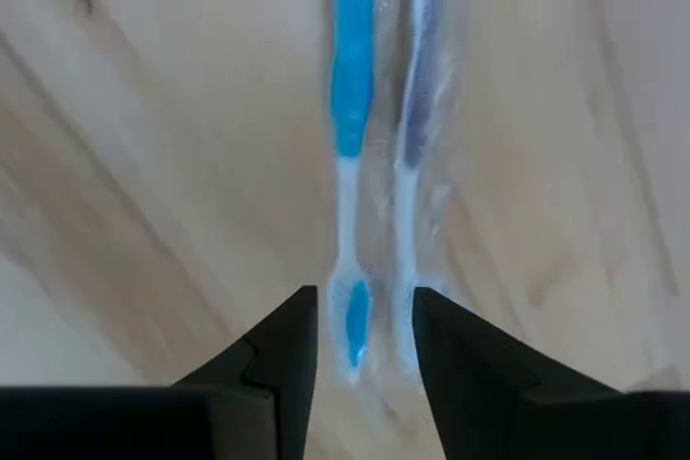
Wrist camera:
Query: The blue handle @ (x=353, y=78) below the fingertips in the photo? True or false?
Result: false
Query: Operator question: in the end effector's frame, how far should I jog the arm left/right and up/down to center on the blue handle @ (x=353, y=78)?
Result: left 0.3 cm / up 5.5 cm
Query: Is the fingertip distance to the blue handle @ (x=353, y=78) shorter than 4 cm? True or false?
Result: false
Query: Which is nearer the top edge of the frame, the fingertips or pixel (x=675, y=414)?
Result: the fingertips
